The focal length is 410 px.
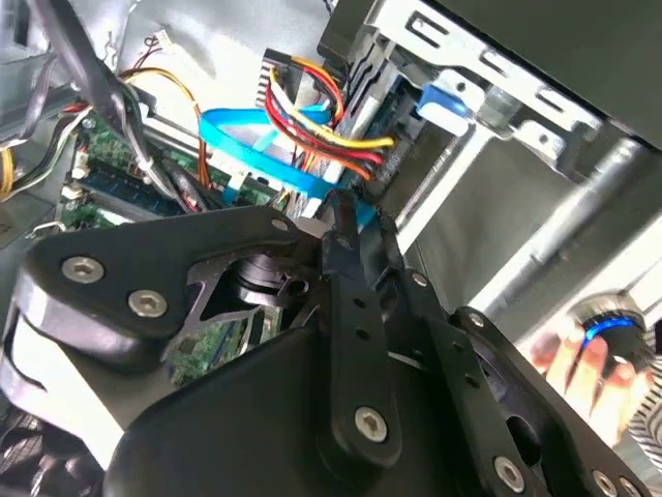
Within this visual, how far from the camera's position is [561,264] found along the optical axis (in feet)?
0.496

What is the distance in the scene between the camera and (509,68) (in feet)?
0.393

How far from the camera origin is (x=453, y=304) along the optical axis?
231 mm

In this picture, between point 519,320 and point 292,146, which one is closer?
point 519,320

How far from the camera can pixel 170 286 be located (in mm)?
74

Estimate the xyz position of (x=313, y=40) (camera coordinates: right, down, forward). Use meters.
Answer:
(-0.010, -0.135, 0.268)

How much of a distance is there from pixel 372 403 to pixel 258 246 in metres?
0.048

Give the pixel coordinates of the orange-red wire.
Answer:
(344, 163)

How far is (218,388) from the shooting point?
65 mm

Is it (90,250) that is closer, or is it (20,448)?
(90,250)

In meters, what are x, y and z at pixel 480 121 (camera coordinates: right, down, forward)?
(0.053, -0.044, 0.143)

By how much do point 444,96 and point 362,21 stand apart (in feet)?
0.126

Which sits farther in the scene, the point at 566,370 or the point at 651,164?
the point at 566,370

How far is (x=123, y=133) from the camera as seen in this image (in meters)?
0.217

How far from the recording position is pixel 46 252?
6.8cm

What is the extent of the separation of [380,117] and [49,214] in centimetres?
29.3

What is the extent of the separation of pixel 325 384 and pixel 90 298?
0.132 ft

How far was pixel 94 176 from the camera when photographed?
285 millimetres
